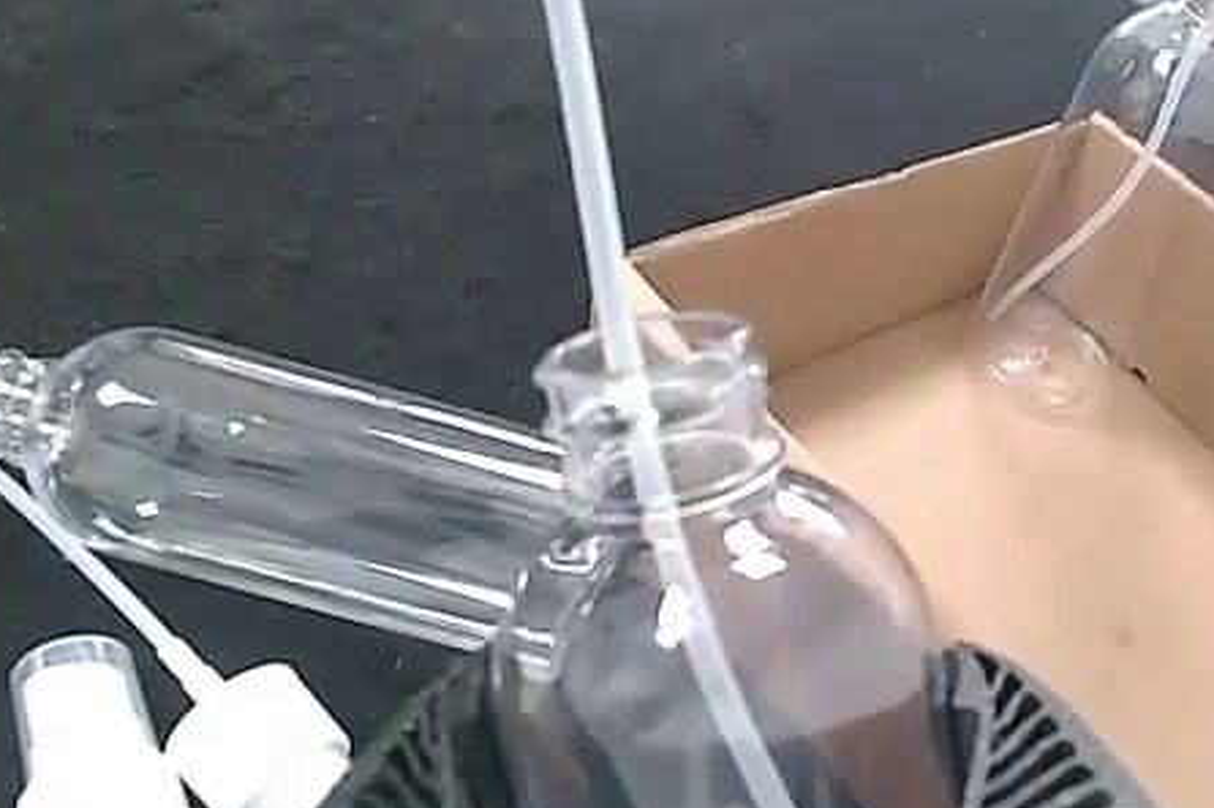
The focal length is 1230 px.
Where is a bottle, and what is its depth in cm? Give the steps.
Position in the image: (224, 466)
Endpoints: (216, 584), (276, 360)
Apparent size = sqrt((276 - 216)^2 + (584 - 360)^2) = 232 px
Real size ≈ 4.1 cm
Depth = focal length * real size / apparent size = 1230 * 4.1 / 232 = 21.7 cm
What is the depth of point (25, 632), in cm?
21.6
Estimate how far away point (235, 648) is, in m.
0.219
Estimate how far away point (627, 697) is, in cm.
10.7
